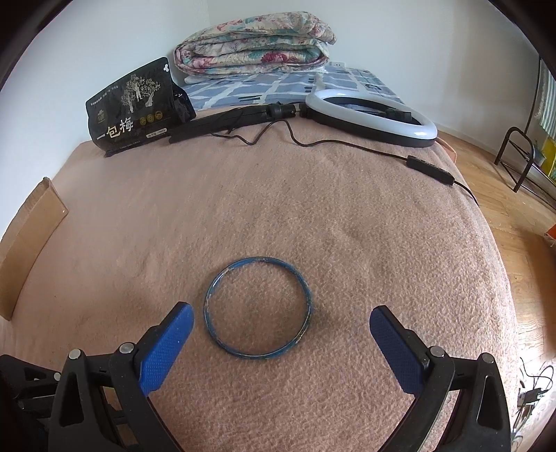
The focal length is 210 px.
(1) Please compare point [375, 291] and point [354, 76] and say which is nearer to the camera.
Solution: point [375, 291]
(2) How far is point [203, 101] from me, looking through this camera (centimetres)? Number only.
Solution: 48.7
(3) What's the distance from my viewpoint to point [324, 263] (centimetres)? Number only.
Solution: 14.7
